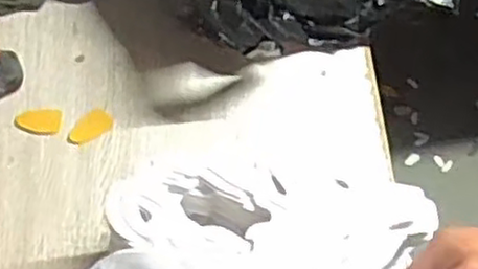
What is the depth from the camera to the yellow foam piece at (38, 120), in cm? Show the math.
Opposite edges: (13, 122), (62, 122)
Physical size parallel to the image plane ≈ 4.9 cm
Size in the image = 62 - 13 = 49 px
Focal length ≈ 760 px
Distance from the camera = focal length · physical size / size in the image = 760 · 4.9 / 49 = 76.0 cm
